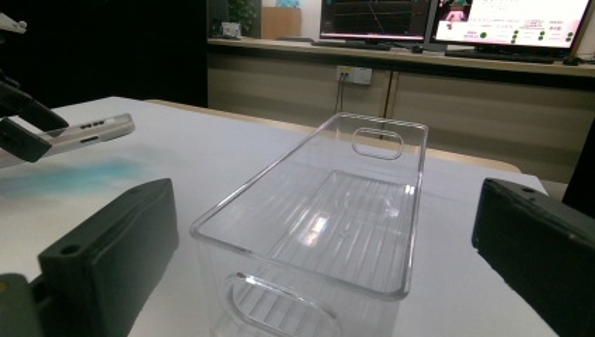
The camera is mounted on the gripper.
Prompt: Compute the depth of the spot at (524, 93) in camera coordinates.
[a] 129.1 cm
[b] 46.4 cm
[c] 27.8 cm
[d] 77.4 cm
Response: a

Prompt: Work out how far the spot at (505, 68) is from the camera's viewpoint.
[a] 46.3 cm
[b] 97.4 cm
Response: b

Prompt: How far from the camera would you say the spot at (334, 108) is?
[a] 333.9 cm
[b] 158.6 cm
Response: b

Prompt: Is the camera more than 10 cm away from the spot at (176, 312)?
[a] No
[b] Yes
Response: b

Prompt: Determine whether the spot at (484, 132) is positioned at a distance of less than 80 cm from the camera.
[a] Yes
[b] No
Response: b

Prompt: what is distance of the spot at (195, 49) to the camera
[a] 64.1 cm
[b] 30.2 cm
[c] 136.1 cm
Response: c

